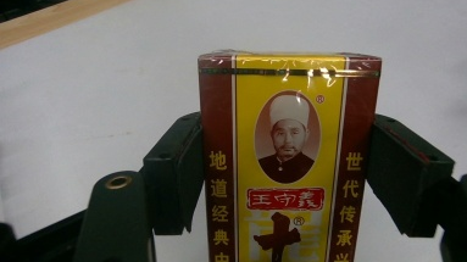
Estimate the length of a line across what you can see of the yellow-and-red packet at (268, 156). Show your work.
Physical size ~ 5.2 cm
Endpoints: (204, 156), (366, 156)
Apparent size = 366 - 204 = 162 px
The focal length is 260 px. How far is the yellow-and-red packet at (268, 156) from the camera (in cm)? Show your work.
Depth = focal length * physical size / apparent size = 260 * 5.2 / 162 = 8.3 cm
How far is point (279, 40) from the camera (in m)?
0.27
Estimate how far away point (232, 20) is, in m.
0.29
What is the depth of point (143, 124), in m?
0.22
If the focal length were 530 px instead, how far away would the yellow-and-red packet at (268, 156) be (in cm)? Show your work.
Depth = focal length * physical size / apparent size = 530 * 5.2 / 162 = 17.0 cm
